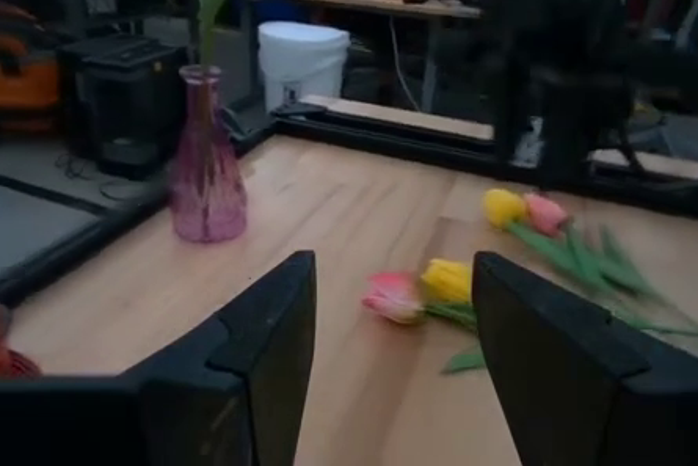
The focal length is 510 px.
Would pushing the pink vase to the right, as seen from the camera, move it toward the pink bud at column 548, row 215? Answer: Yes.
Which side of the frame, right or left, would you cut away to lose the pink vase while keeping the yellow bud at column 505, row 211? Answer: Left.
